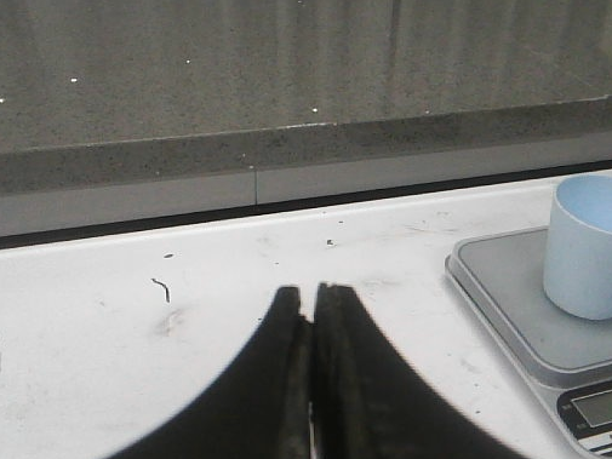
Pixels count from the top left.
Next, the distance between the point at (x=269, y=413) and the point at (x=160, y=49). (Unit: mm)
The distance is about 694 mm.
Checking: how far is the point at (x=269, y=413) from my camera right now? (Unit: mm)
It's 74 mm away.
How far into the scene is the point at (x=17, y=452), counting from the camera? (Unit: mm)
Close to 378 mm.
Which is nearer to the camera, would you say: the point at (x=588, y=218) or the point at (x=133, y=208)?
The nearer one is the point at (x=588, y=218).
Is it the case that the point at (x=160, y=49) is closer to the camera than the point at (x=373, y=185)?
Nope
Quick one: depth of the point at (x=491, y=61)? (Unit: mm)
689 mm.
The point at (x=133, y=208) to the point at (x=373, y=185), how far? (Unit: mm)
Looks like 238 mm.
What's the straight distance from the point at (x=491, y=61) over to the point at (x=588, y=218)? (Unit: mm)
Best guess: 329 mm.
